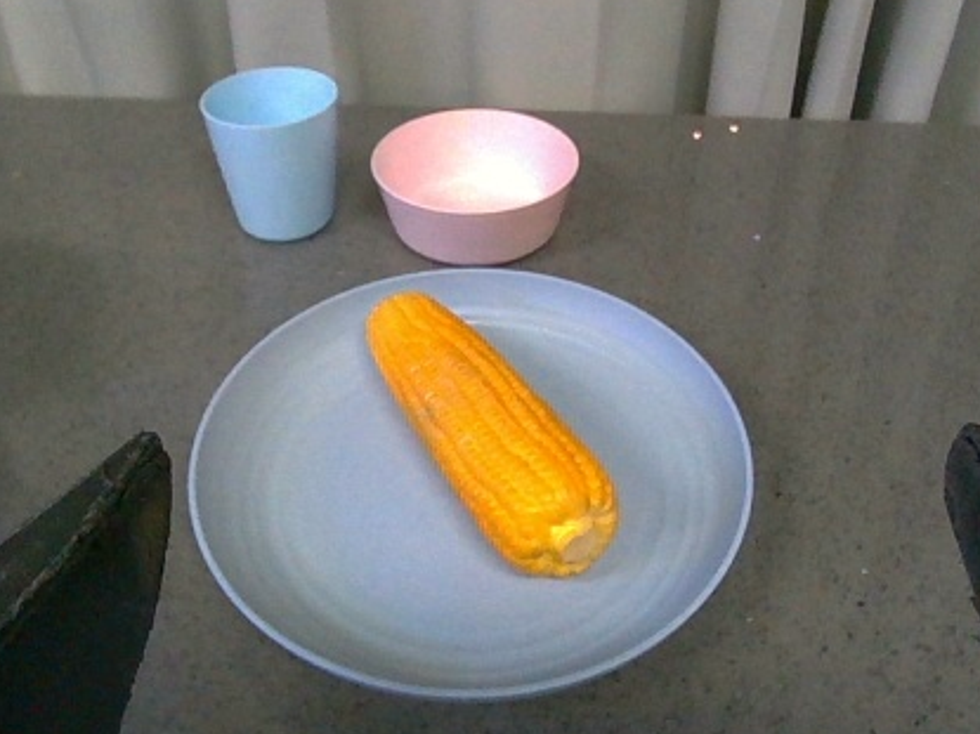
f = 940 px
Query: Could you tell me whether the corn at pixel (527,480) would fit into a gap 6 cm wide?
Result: yes
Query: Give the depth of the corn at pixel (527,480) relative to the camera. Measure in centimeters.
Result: around 34.0 cm
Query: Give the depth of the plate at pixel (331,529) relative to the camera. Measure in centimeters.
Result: around 37.6 cm
